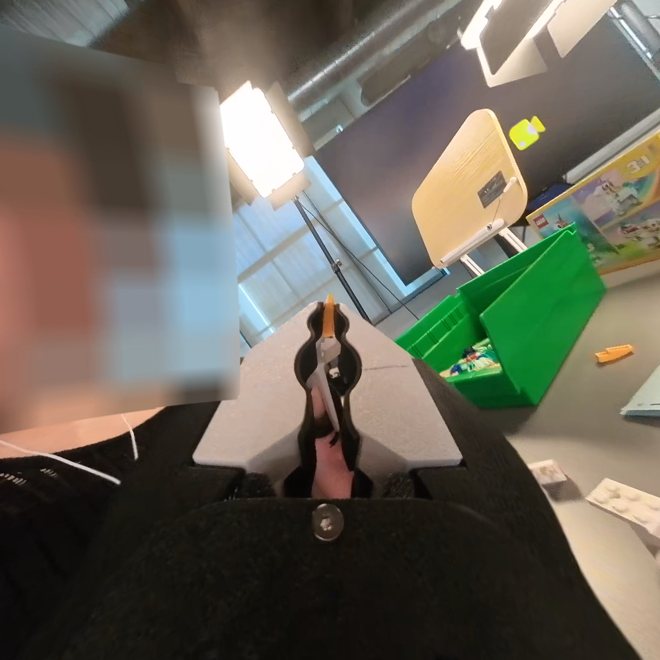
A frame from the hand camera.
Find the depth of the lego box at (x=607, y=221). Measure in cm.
Roughly 39.0 cm.

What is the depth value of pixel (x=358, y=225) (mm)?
Somewhere near 3143 mm.

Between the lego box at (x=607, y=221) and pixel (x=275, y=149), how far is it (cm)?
Around 100.3 cm, point to point.

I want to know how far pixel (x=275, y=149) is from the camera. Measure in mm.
Its depth is about 1019 mm.

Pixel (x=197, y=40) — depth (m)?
Roughly 1.936 m.

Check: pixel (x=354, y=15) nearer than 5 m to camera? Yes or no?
Yes

